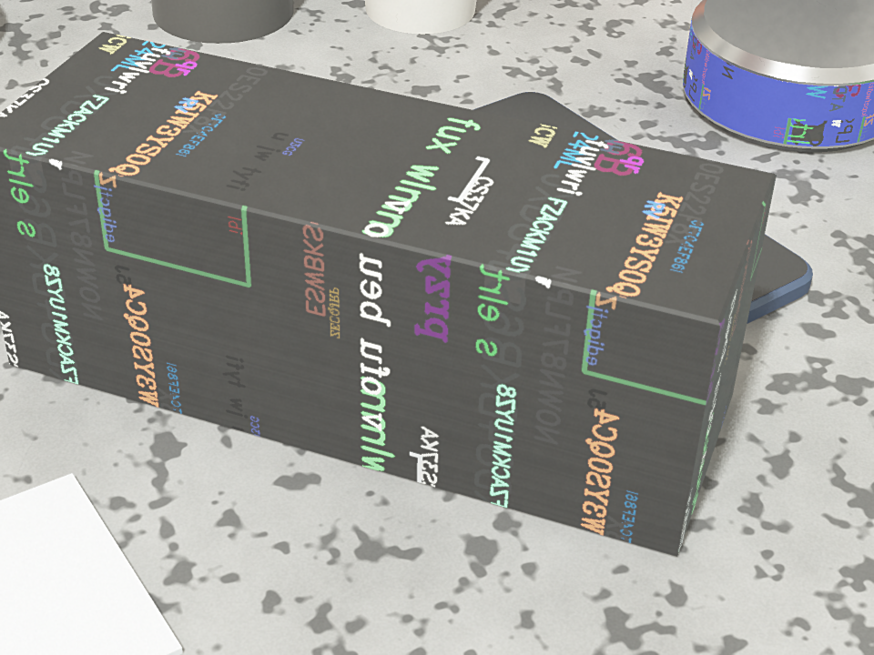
point [94, 30]-the box at [382, 278] closer to camera	the box at [382, 278]
point [153, 598] z-depth	0.361 m
depth of point [106, 73]	0.412 m
distance camera to point [426, 305]	0.356 m
point [354, 90] z-depth	0.407 m
measured depth of point [53, 55]	0.583 m
